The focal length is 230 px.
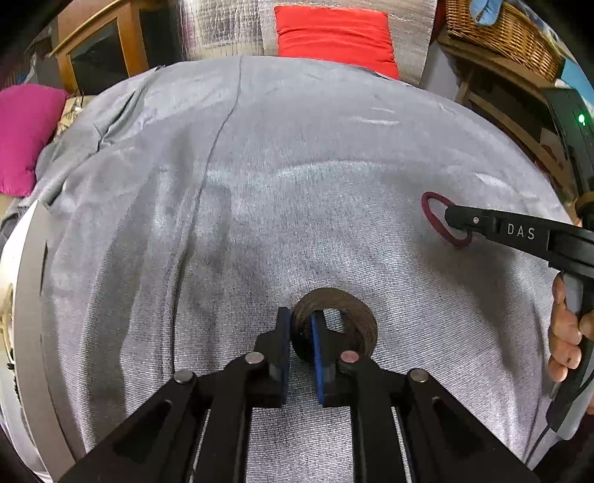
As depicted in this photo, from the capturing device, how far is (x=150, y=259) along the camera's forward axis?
0.146 metres

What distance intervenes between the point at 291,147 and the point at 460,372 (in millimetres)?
250

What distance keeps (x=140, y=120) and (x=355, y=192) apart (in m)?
0.462

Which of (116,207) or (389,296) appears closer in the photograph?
(389,296)

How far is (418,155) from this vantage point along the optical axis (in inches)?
8.64

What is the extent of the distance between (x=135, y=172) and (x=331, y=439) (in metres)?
0.311

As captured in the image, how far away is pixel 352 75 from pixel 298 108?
0.300 meters

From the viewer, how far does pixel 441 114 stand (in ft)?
1.061

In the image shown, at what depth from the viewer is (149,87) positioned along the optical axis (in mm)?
322

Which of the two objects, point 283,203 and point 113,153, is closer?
point 283,203

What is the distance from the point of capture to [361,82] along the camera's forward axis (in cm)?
41.1

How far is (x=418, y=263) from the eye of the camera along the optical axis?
14.4 centimetres

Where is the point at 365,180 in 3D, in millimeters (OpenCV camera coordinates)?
(62, -66, 191)

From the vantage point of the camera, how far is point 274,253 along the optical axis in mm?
156

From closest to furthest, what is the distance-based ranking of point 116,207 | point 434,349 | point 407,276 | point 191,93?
point 434,349
point 407,276
point 116,207
point 191,93

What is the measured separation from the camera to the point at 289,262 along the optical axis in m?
0.150

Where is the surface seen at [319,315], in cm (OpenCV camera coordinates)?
(1.1, 2.8, 10.4)

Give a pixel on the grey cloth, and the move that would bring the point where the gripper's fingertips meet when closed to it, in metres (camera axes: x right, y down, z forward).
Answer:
[297,186], offset (0.001, -0.094, 0.061)
